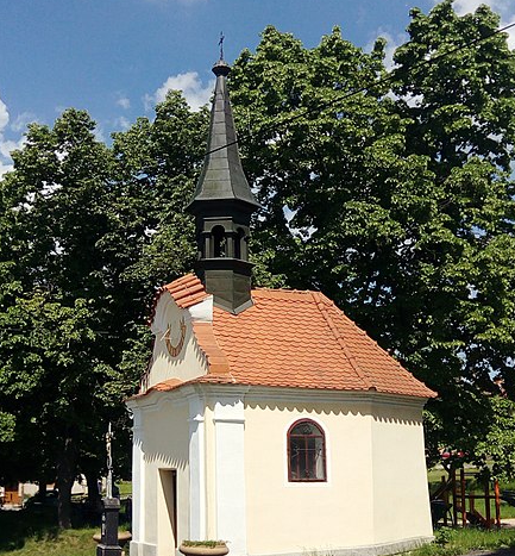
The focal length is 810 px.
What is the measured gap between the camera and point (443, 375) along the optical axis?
76.2 ft

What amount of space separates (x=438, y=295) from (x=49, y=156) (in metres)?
12.8

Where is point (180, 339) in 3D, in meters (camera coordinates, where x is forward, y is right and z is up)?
(18.31, -1.75, -1.40)

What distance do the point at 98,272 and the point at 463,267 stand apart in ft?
36.6

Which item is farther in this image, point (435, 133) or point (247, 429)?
point (435, 133)

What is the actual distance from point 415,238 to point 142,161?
8873 mm

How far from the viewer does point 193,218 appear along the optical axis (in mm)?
24282

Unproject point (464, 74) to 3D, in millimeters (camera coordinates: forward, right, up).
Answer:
(24731, 6203, 6097)

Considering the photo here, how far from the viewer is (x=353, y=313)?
24457 mm

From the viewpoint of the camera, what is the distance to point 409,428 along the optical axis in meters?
18.9

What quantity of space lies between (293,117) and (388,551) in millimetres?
12362

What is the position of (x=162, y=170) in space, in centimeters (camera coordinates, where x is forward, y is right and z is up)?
(2600, -305, 343)

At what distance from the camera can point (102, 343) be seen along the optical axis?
85.5 ft

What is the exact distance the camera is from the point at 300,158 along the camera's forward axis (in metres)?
24.3

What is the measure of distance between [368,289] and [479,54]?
797 centimetres

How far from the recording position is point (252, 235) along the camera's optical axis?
2525cm

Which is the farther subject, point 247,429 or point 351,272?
point 351,272

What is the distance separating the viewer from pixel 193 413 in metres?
16.4

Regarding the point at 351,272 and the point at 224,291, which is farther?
the point at 351,272

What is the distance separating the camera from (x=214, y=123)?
20430mm

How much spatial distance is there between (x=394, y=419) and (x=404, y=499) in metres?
1.80
